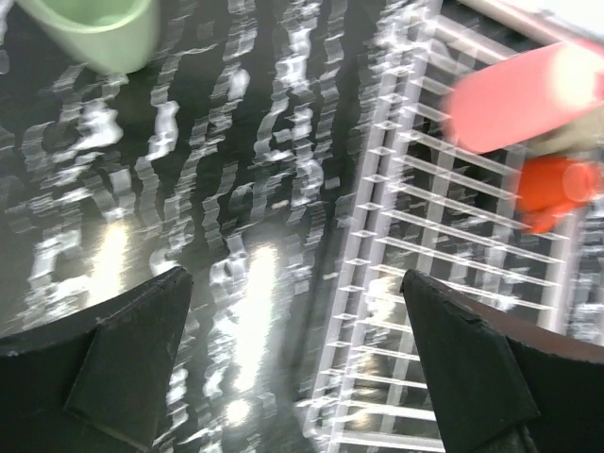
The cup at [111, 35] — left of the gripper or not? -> yep
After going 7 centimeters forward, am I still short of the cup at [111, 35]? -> yep
